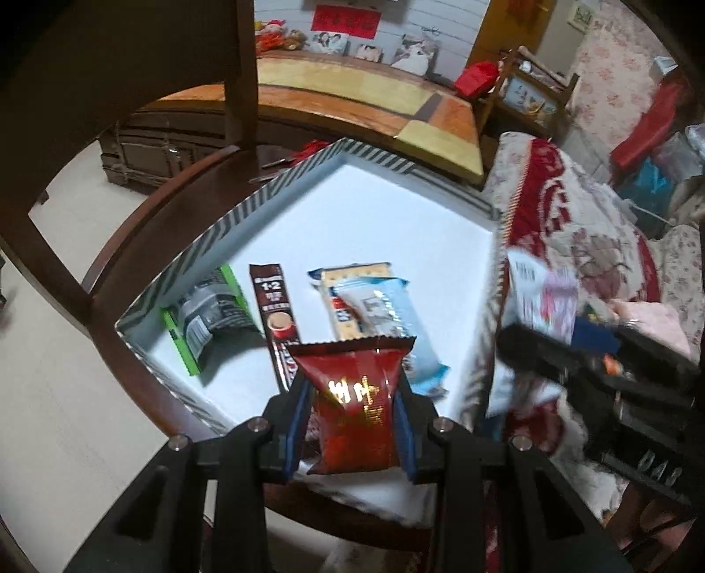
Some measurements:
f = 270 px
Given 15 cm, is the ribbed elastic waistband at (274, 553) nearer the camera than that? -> no ribbed elastic waistband in this image
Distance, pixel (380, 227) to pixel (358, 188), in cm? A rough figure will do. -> 7 cm
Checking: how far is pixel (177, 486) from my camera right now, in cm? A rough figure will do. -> 5 cm
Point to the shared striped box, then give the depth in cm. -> (212, 238), 19 cm
